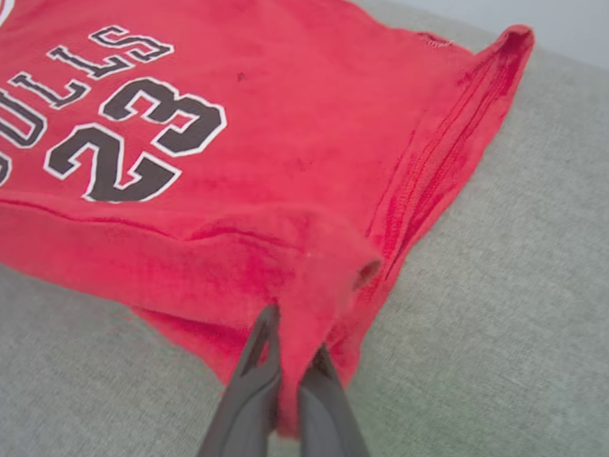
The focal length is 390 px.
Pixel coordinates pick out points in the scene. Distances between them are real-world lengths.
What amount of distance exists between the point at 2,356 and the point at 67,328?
0.04 meters

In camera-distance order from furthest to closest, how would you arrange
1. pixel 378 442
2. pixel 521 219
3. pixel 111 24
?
pixel 111 24, pixel 521 219, pixel 378 442

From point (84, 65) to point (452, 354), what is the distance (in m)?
0.29

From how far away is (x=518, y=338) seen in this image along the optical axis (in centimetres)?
17.1

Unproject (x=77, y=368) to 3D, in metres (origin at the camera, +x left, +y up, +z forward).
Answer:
(0.104, -0.064, 0.170)

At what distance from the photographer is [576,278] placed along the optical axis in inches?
7.33

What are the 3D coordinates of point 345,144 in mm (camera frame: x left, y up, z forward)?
(-22, 46, 218)

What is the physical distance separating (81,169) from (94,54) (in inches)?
4.11

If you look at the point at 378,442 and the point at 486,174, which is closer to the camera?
the point at 378,442

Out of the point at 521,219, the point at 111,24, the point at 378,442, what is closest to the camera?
the point at 378,442

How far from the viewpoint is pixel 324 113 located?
0.754 ft

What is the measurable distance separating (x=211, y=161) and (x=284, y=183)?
4.4 cm

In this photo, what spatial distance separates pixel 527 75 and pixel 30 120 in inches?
12.76

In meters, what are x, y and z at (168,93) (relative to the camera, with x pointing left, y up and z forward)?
(0.085, 0.084, 0.242)

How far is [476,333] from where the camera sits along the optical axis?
172 mm

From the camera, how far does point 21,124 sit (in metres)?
0.23

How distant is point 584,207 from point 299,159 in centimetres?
14.9

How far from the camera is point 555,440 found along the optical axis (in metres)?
0.15

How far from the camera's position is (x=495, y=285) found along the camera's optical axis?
7.21 inches

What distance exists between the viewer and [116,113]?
23.5 cm

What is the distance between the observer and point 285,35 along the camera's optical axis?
267mm

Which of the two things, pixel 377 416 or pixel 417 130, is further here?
pixel 417 130

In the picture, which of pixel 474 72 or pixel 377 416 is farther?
pixel 474 72
